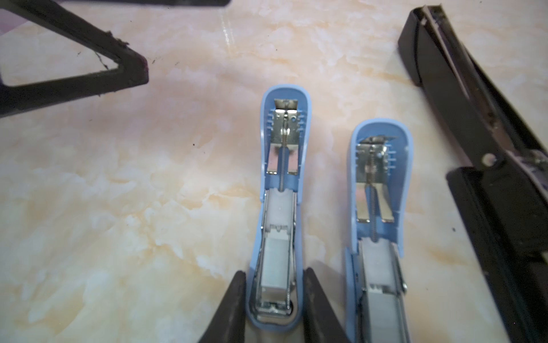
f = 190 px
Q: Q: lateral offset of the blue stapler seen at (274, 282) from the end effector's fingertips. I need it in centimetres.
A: 0.2 cm right
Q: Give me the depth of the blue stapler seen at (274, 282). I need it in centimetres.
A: 8.3 cm
